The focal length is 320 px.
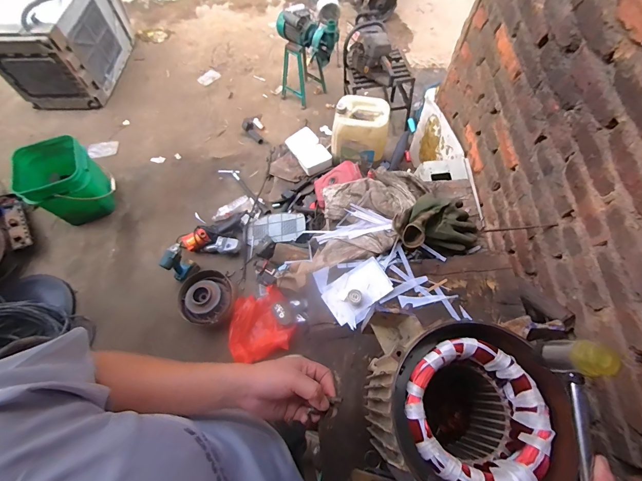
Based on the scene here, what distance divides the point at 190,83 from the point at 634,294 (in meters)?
2.790

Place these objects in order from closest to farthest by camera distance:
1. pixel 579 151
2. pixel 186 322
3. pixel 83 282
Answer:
1. pixel 579 151
2. pixel 186 322
3. pixel 83 282

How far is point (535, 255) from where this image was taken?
981 mm

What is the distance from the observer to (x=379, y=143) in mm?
1640

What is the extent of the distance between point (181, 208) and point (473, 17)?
5.468 feet

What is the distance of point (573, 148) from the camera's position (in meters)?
0.827

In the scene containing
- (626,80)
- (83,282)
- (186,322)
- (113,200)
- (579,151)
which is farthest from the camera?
(113,200)

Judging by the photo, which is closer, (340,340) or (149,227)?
(340,340)

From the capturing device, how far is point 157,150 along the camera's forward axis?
7.090ft

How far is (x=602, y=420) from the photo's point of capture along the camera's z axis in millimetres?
757

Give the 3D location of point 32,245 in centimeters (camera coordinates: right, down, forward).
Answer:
(-153.5, 2.9, 170.7)

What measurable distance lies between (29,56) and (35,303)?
1.571 meters

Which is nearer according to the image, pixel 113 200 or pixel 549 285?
pixel 549 285

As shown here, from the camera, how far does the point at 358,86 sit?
74.27 inches

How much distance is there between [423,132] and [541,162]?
854 millimetres

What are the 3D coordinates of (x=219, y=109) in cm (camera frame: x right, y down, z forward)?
(-74.8, -96.7, 236.8)

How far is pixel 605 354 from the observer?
0.302 m

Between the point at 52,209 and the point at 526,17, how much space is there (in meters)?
2.164

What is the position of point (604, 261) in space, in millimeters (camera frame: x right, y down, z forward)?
(655, 49, 742)

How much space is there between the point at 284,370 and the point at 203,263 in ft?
4.578

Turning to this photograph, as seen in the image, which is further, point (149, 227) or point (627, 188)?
point (149, 227)

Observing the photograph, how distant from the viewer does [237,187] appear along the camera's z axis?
6.045 feet

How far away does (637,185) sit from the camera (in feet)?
2.146
